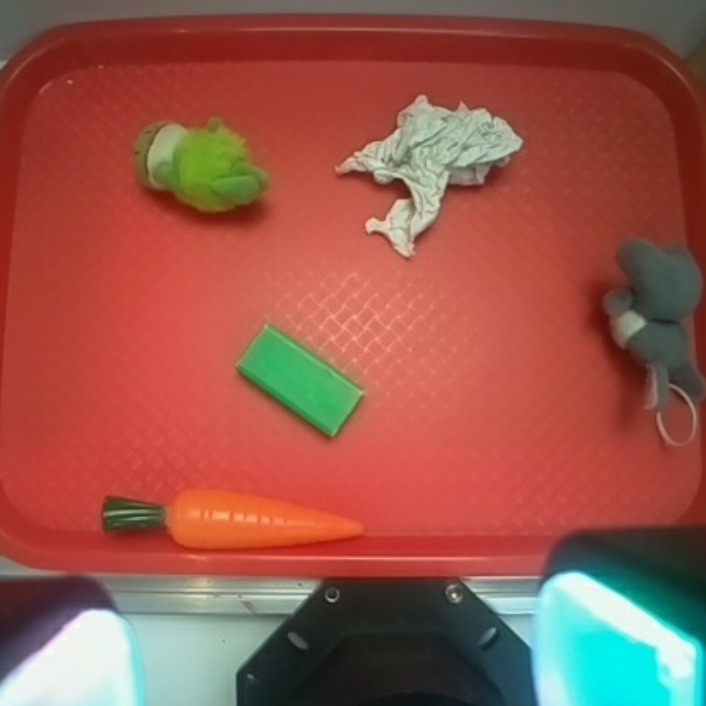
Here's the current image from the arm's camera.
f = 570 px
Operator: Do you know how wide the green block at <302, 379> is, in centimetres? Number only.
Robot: 2.9
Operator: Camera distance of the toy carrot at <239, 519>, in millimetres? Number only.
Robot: 276
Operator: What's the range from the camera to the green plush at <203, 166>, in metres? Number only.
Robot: 0.271
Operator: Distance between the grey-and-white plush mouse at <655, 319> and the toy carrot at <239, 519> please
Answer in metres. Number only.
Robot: 0.226
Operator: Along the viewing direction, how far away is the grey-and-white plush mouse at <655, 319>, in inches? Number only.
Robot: 10.6
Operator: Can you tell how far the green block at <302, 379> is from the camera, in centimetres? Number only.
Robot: 28.4
